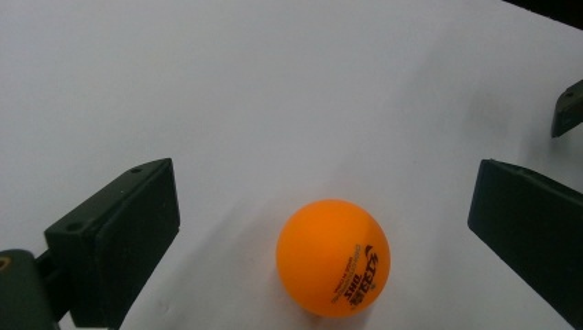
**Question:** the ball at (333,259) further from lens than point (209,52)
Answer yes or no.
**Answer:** no

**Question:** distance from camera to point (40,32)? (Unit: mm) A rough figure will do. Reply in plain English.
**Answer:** The camera sees point (40,32) at a depth of 184 millimeters.

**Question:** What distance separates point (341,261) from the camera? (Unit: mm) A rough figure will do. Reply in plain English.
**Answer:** The camera depth at point (341,261) is 90 millimeters.

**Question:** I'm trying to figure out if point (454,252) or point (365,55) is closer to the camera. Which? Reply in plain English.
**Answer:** Between point (454,252) and point (365,55), the lens is nearest to point (454,252).

